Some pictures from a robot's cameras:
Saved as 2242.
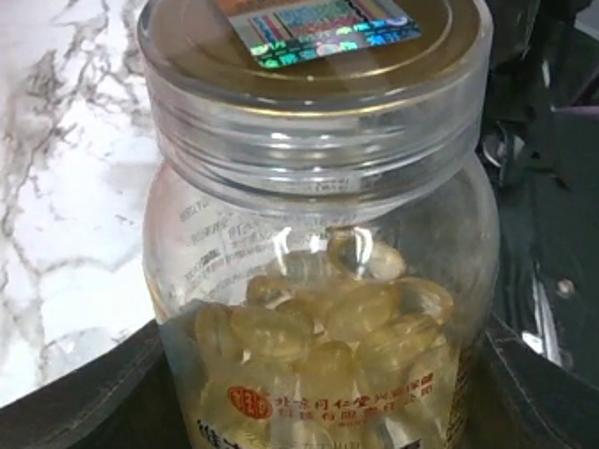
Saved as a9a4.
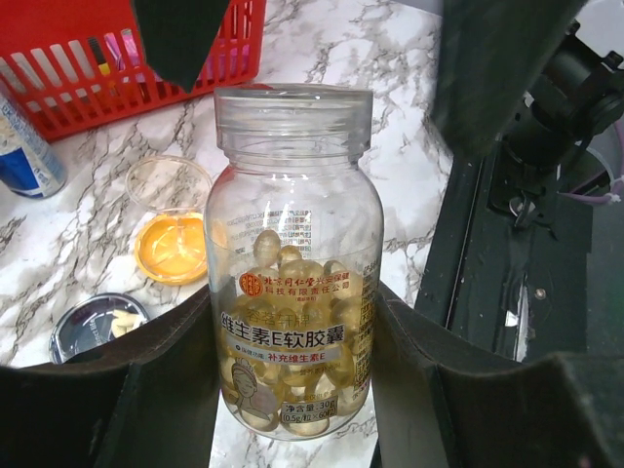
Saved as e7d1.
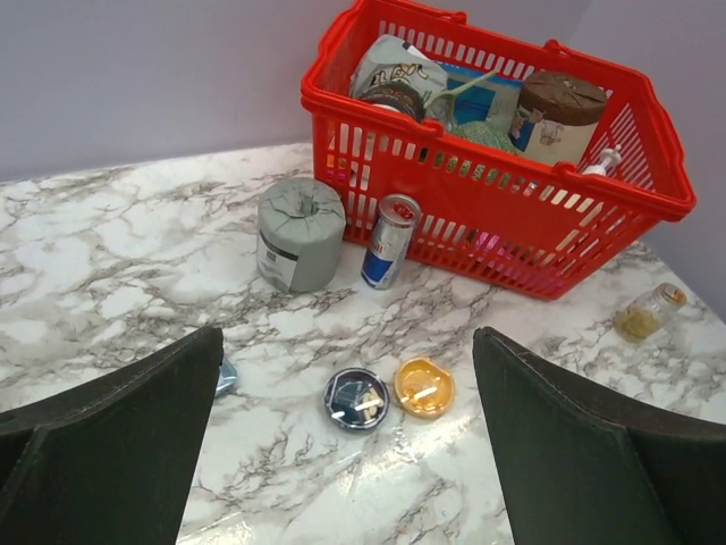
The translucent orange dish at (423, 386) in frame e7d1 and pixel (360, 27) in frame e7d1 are 500 millimetres apart.
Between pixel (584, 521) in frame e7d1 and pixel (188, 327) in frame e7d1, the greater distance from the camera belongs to pixel (188, 327) in frame e7d1.
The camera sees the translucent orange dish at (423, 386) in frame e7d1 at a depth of 539 millimetres.
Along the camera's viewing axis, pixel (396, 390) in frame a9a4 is 91 millimetres out.
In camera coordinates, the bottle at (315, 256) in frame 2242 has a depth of 82 millimetres.
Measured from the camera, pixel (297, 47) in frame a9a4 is 528 millimetres away.
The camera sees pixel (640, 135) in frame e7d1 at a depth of 599 millimetres.
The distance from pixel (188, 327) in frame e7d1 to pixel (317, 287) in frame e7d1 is 168 millimetres.
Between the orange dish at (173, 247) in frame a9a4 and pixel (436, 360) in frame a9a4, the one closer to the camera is pixel (436, 360) in frame a9a4.
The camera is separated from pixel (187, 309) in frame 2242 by 93 millimetres.
